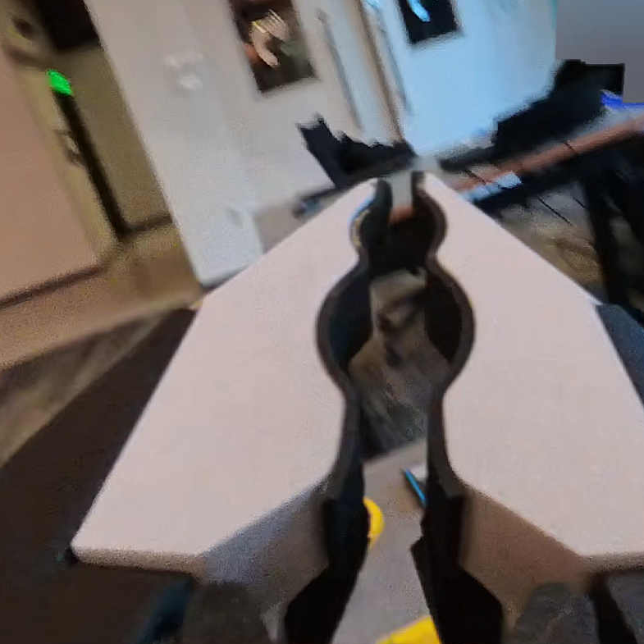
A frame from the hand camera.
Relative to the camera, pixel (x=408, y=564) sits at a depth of 0.569m.
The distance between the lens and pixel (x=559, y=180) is 1.804m.
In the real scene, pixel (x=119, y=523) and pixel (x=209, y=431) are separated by 0.013m, point to point.
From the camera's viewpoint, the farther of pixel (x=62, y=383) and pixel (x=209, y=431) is pixel (x=62, y=383).
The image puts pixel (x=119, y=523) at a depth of 0.073m.
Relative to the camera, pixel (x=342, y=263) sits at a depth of 0.105m.
